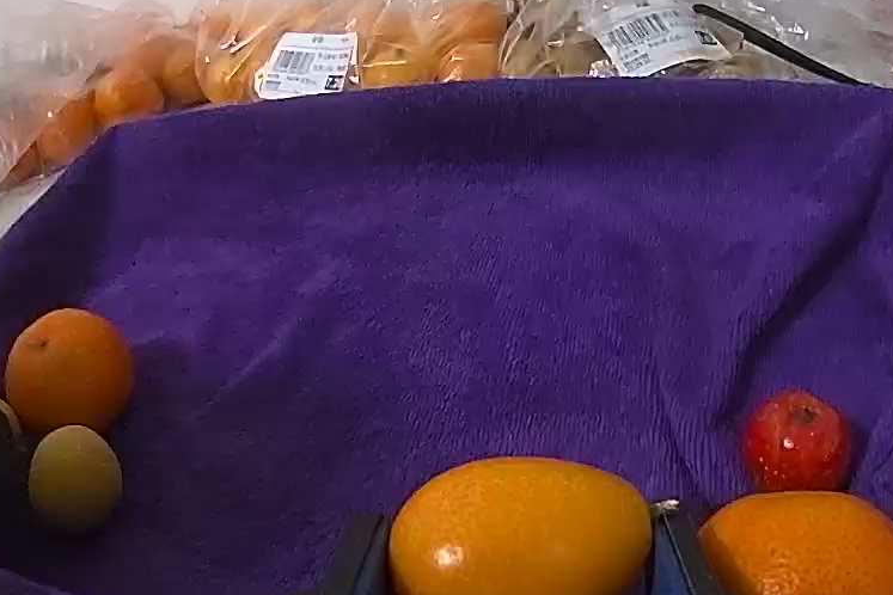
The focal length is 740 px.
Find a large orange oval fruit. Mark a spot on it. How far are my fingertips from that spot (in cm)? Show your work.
Where the fingertips would meet: pixel (527, 550), depth ≈ 12.9 cm
Large orange oval fruit: pixel (509, 556), depth ≈ 10.2 cm
Forward = object depth - fingertip depth = 10.2 - 12.9 = -2.7 cm
Right of the fingertips ≈ -0.3 cm
Down from the fingertips ≈ -0.7 cm
Total distance = sqrt(forward^2 + right^2 + down^2) = sqrt((-2.7)^2 + (-0.3)^2 + (-0.7)^2) = 2.8 cm
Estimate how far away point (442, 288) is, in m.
0.22
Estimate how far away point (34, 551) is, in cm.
16.3
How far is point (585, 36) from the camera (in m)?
0.28
